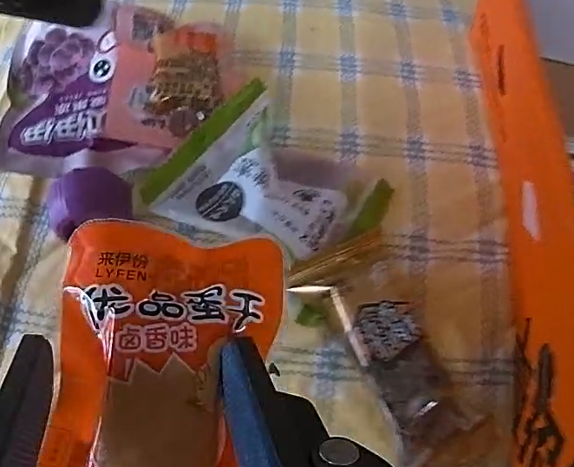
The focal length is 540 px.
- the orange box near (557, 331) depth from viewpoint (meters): 0.132
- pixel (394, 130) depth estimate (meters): 0.227
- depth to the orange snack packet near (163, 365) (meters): 0.122
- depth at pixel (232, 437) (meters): 0.103
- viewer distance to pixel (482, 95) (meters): 0.240
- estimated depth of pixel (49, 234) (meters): 0.194
